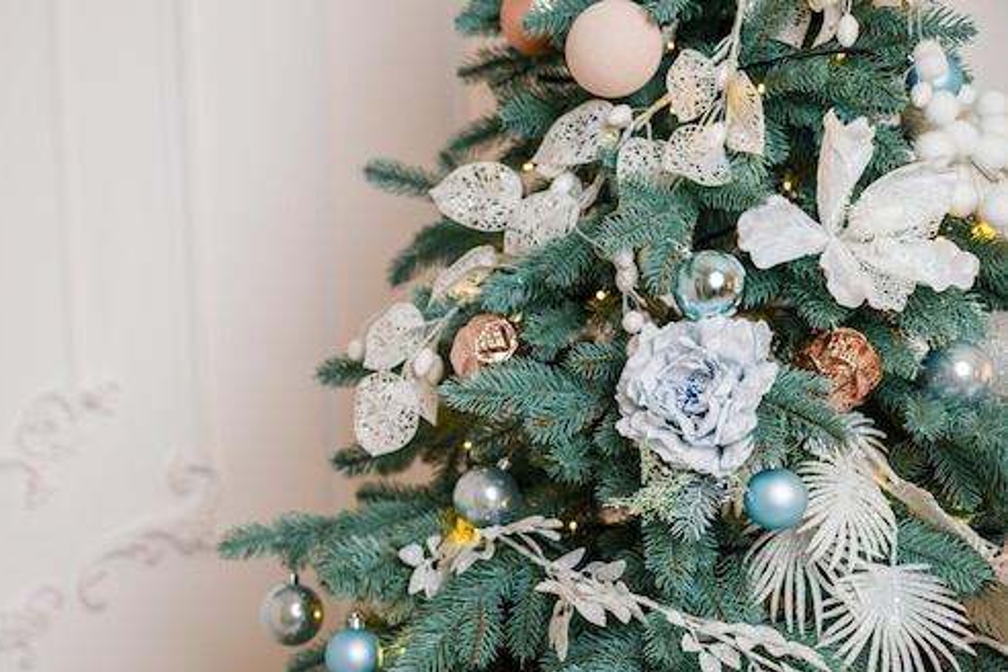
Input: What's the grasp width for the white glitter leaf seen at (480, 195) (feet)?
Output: 0.2 ft
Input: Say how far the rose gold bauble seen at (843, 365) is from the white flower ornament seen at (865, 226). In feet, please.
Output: 0.4 ft
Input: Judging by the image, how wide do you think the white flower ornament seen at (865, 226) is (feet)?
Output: 0.7 ft
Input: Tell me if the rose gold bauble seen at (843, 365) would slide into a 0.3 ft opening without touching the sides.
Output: Yes
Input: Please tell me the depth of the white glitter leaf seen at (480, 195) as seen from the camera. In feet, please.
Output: 6.1 ft
